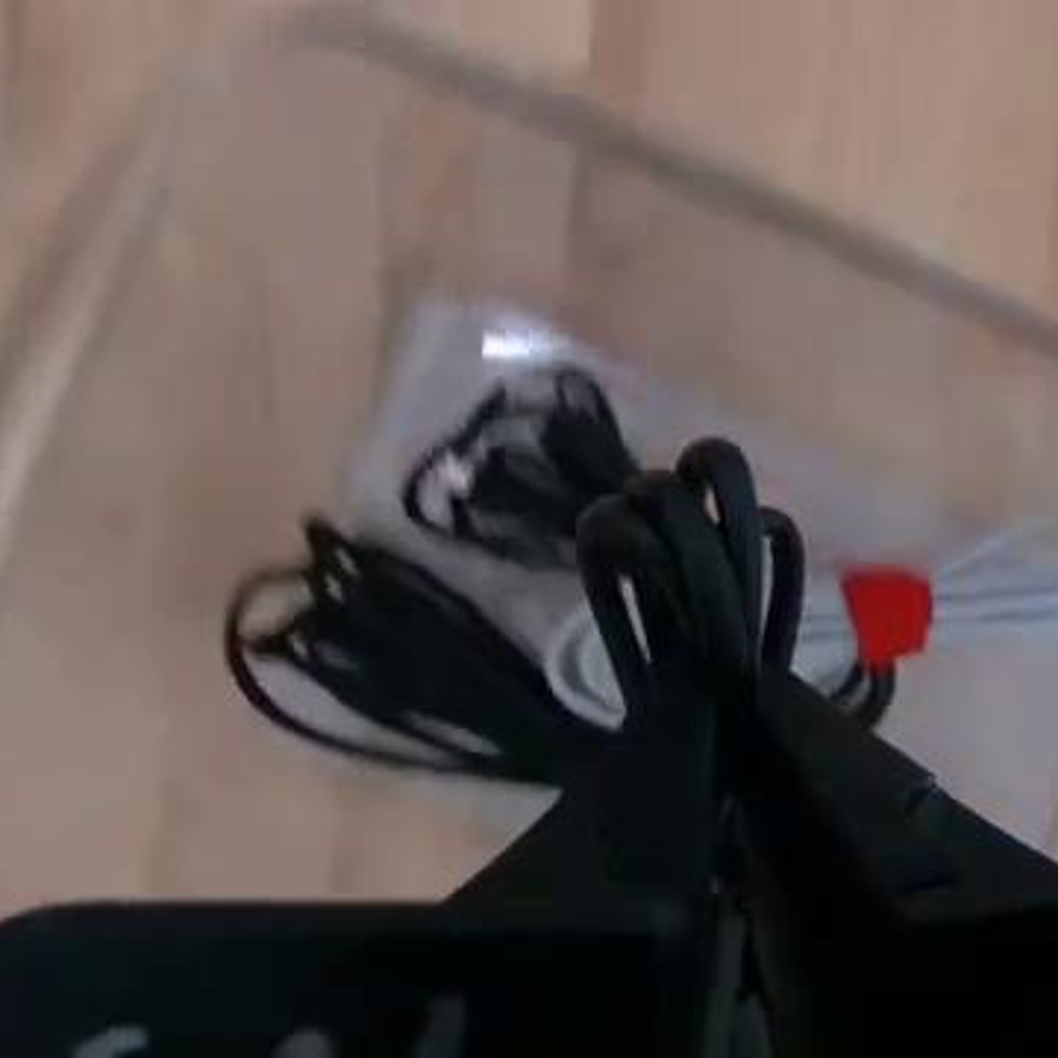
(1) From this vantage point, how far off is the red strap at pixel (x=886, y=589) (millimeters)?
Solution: Around 201 millimeters.
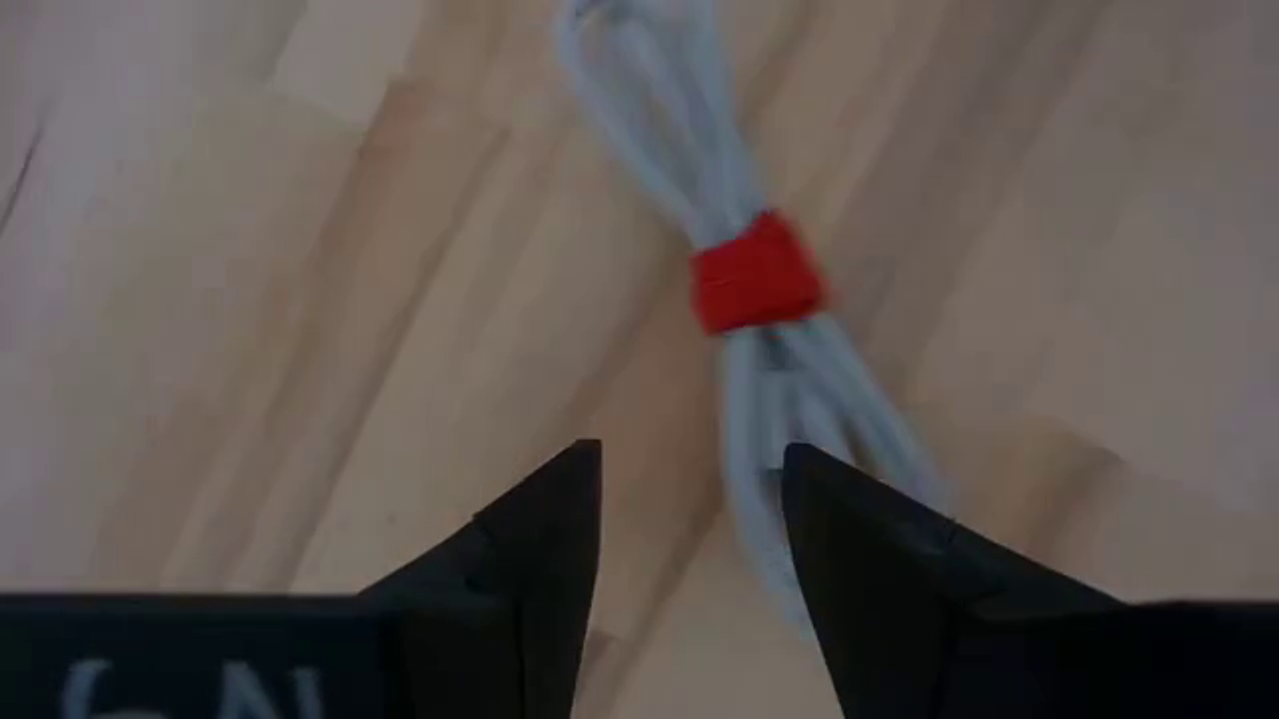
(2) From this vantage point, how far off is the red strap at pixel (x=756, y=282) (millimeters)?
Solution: Around 111 millimeters.
